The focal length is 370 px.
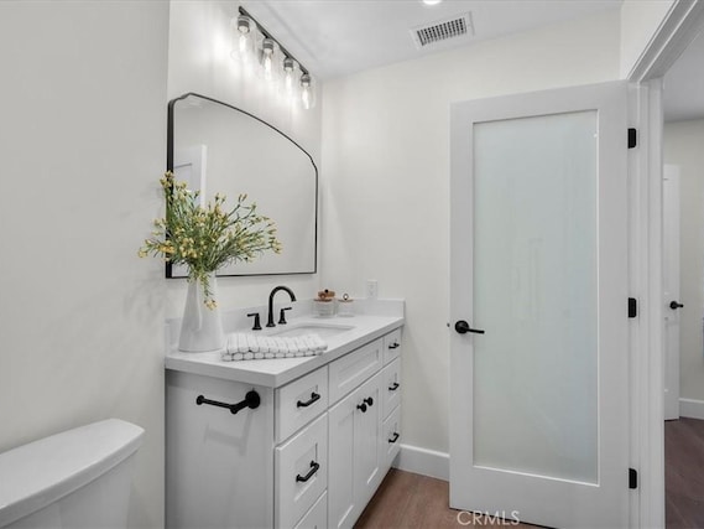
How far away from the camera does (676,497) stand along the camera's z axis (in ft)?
6.50

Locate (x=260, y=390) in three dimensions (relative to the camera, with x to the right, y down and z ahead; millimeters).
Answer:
(-277, 382, 1122)

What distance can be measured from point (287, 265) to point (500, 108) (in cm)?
140

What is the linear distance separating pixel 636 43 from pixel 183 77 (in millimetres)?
1922

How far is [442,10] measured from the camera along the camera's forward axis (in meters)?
1.90

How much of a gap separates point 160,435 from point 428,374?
4.90ft

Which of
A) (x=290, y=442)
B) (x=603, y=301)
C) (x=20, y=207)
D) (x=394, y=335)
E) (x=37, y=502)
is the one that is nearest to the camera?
(x=37, y=502)

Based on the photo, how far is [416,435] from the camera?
225cm

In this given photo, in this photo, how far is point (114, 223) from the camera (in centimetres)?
109

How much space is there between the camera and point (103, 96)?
3.48ft

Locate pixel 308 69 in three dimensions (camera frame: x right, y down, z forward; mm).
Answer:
(-281, -1259, 2407)

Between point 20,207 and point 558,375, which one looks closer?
point 20,207

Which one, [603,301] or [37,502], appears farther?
[603,301]

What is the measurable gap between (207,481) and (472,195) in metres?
1.67

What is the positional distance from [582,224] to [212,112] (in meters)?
1.77

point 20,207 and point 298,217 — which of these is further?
point 298,217

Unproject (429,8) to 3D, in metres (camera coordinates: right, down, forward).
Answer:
(0.39, -1.30, 1.89)

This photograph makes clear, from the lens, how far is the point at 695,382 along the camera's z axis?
303cm

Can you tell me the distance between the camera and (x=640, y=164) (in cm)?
165

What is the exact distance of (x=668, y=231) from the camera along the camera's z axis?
3046 millimetres

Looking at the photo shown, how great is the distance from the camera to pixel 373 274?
2.38 metres

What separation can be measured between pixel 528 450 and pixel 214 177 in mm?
1972

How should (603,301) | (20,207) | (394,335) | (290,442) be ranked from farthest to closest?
(394,335)
(603,301)
(290,442)
(20,207)
